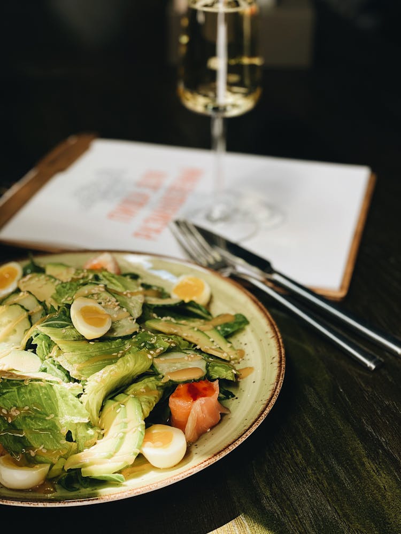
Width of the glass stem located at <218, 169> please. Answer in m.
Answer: 0.008
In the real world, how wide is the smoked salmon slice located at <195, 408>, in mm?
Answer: 34
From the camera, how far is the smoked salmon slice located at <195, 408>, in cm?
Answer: 48.8
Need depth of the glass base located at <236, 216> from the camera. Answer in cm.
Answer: 74.5
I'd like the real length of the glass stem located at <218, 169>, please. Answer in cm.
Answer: 8.7
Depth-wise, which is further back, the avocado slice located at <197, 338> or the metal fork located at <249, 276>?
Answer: metal fork
